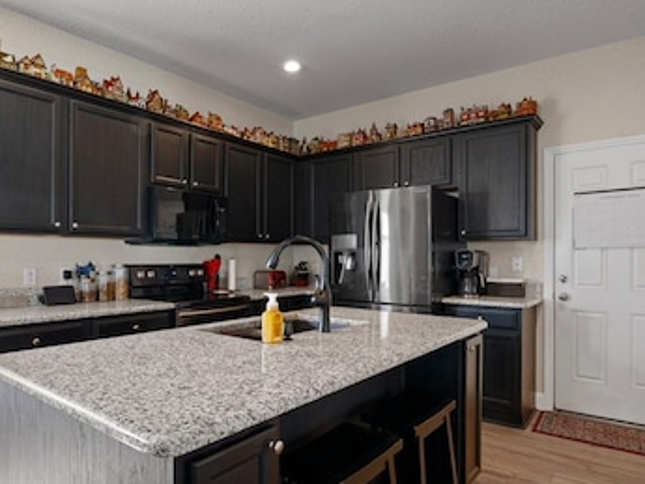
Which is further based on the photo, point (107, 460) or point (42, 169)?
point (42, 169)

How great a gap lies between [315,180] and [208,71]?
1.49 m

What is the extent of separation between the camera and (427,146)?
13.6 feet

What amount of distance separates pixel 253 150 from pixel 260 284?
138cm

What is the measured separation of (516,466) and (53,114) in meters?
3.58

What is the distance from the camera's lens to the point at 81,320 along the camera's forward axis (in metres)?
2.56

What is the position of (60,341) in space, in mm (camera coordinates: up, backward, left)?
(-568, -2464, 1493)

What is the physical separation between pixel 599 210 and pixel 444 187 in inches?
45.5

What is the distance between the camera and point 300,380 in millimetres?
1166

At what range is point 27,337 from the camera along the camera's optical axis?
232cm

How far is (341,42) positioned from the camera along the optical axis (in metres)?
3.50

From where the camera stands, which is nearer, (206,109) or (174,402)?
(174,402)

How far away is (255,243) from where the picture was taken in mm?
4625

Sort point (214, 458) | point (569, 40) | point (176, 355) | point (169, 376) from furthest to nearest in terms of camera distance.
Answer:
point (569, 40)
point (176, 355)
point (169, 376)
point (214, 458)

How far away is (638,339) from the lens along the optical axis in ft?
11.2

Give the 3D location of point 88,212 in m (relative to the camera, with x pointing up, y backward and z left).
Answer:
(0.20, -3.04, 1.61)

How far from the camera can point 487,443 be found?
9.95 ft

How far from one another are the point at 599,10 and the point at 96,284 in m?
3.87

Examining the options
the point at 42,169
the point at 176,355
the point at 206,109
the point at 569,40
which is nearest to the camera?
the point at 176,355

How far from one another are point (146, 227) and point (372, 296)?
1.90m

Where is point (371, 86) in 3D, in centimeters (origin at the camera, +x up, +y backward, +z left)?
(144, -441, -43)

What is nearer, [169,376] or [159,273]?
[169,376]

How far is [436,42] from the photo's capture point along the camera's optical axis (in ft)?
11.6
